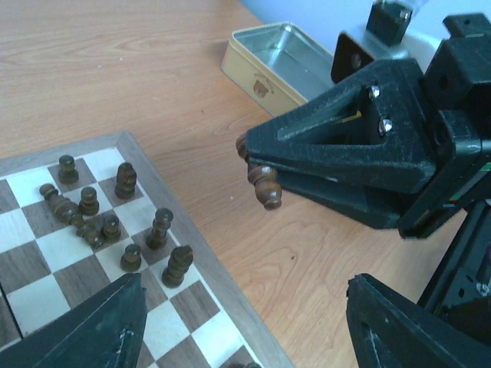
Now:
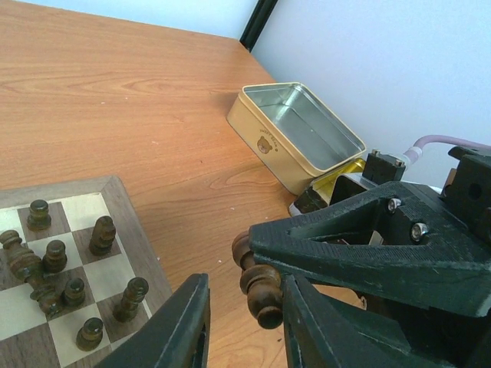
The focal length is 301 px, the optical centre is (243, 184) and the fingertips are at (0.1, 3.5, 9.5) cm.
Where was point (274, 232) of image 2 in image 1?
[264, 136]
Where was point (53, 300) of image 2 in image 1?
[95, 235]
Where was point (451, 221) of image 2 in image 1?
[413, 115]
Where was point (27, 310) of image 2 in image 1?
[76, 245]
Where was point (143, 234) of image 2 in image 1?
[159, 178]
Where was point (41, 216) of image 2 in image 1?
[69, 169]
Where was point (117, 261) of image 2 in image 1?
[142, 202]
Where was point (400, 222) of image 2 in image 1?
[374, 113]
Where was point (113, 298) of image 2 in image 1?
[144, 232]
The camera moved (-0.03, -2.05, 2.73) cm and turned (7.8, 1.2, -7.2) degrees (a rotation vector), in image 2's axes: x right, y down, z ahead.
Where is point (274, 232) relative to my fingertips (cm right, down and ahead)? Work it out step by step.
Same point in image 1: (264, 136)
Lens distortion: small
Corrected for the turn = (264, 136) rotated by (-7.8, -1.2, 7.2) degrees = (261, 180)
Parallax in y = 180 - 232 = -52 px
Pixels from centre = 180 - 184 = -4 px
Depth = (focal length * move down - pixels from centre * move ahead) / parallax = (301 * (-2.05) - (-4) * 2.73) / (-52) = (-617.05 - (-10.92)) / (-52) = -606.13 / (-52) = 11.7 cm
Right of the camera = (x - centre x) * depth / focal length = (274 - 243) * 11.7 / 301 = 1.2 cm
Down from the camera = (y - centre y) * depth / focal length = (232 - 184) * 11.7 / 301 = 1.9 cm
From the fingertips = (right, down, depth) - fingertips = (1.2, 1.9, 11.7) - (0.1, 3.5, 9.5) = (1.1, -1.6, 2.2) cm
Between the fingers? no
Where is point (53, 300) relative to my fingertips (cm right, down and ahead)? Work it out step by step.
Same point in image 1: (95, 235)
Lens distortion: small
Corrected for the turn = (95, 235) rotated by (-7.8, -1.2, 7.2) degrees = (75, 259)
Parallax in y = 259 - 300 = -41 px
Pixels from centre = 259 - 184 = 75 px
Depth = (focal length * move down - pixels from centre * move ahead) / parallax = (301 * (-2.05) - 75 * 2.73) / (-41) = (-617.05 - 204.75) / (-41) = -821.8 / (-41) = 20.0 cm
Right of the camera ≈ -12.8 cm
Down from the camera ≈ 7.8 cm
From the fingertips = (right, down, depth) - fingertips = (-12.8, 7.8, 20.0) - (0.1, 3.5, 9.5) = (-12.9, 4.3, 10.5) cm
Between the fingers? no
